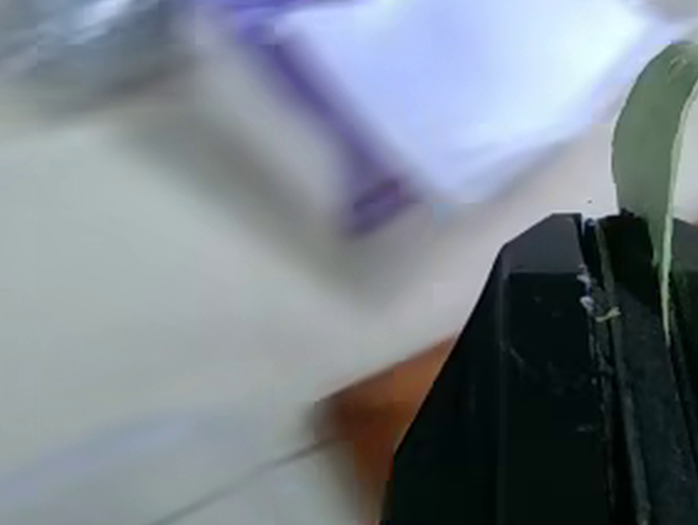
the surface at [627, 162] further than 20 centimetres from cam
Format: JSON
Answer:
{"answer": false}
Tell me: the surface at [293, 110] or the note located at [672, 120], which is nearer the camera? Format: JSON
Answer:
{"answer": "note located at [672, 120]"}
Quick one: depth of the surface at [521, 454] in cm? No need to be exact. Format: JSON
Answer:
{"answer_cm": 6}
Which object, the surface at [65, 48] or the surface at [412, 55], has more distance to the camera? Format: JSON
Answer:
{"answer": "surface at [65, 48]"}
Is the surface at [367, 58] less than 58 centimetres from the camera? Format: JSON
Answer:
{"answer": true}
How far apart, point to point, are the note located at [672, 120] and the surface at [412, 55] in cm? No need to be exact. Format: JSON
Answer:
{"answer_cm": 25}
